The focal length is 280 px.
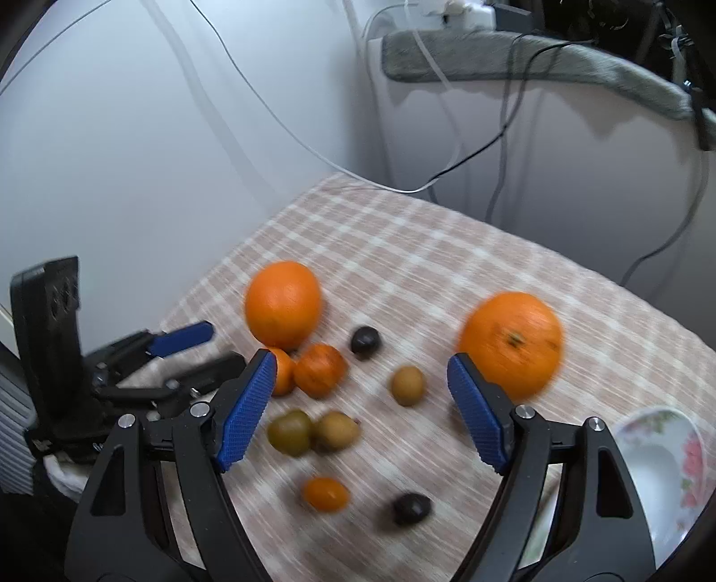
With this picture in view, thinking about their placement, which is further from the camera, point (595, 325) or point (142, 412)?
point (595, 325)

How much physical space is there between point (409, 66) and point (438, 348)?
1.215ft

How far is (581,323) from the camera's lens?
6.04 inches

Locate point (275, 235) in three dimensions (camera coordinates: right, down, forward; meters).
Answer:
(-0.104, -0.058, 0.325)

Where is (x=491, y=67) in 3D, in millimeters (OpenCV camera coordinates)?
(160, -262, 229)

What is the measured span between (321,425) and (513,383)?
10.8 centimetres

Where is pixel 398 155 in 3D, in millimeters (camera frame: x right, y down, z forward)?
(69, -231, 460)

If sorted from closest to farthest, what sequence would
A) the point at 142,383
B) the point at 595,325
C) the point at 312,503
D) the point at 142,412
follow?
the point at 142,412 → the point at 312,503 → the point at 595,325 → the point at 142,383

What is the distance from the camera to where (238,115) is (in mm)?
269

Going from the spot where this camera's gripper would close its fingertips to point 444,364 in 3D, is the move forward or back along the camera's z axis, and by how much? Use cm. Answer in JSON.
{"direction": "forward", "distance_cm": 4.1}

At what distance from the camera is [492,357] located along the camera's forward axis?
0.121 m

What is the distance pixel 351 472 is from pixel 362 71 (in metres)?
0.509

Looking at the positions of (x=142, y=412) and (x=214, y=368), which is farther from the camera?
(x=214, y=368)

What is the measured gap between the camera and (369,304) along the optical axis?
0.721 feet

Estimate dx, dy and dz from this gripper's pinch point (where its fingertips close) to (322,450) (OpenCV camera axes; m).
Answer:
(-0.024, 0.069, 0.021)

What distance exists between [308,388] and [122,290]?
0.266m

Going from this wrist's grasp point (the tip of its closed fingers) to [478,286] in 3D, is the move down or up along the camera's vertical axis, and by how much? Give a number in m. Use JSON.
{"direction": "up", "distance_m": 0.034}

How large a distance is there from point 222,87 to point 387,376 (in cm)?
35.1

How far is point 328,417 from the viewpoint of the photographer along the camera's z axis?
14.7 cm

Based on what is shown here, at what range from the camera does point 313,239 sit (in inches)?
11.77

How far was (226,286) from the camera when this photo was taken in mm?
286

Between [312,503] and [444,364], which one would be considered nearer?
[312,503]

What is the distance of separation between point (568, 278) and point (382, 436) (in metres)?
0.189

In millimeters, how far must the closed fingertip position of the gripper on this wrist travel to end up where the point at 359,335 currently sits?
56

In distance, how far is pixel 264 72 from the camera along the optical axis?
261 millimetres

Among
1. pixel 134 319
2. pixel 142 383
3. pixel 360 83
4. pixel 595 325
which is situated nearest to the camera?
pixel 595 325

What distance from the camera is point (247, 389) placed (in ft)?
0.269
